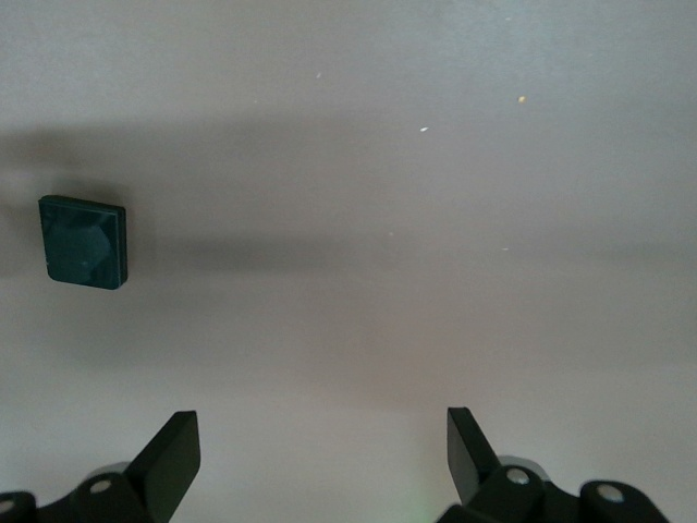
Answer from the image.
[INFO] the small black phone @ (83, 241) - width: 76 mm
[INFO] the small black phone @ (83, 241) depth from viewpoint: 395 mm
